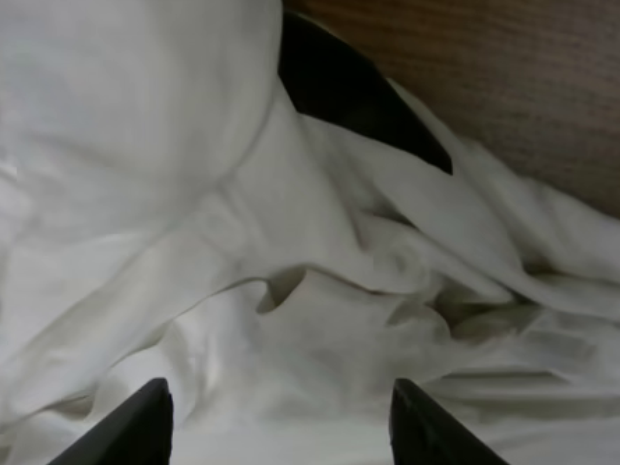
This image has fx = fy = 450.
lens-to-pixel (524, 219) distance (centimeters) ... 17.5
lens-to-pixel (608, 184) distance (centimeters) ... 17.9
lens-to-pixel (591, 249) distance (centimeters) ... 18.9
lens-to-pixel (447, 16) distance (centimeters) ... 13.2
